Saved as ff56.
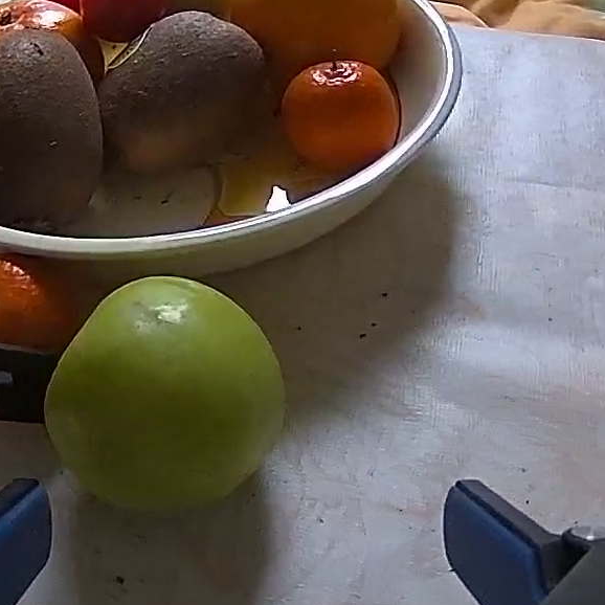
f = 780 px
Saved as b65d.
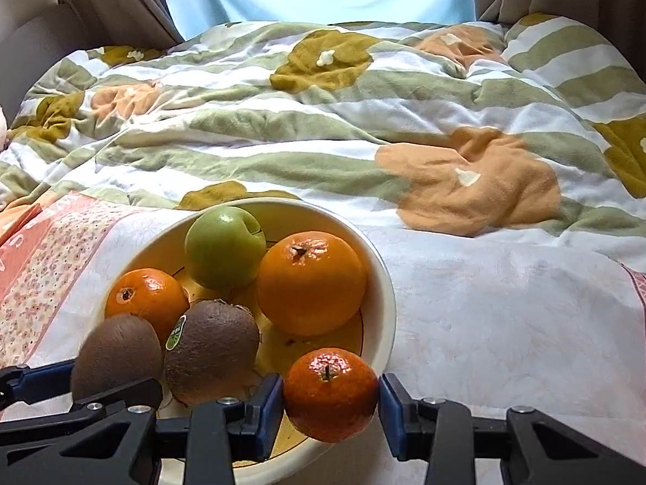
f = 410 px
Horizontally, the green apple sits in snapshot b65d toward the left.
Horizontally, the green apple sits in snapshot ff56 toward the left.
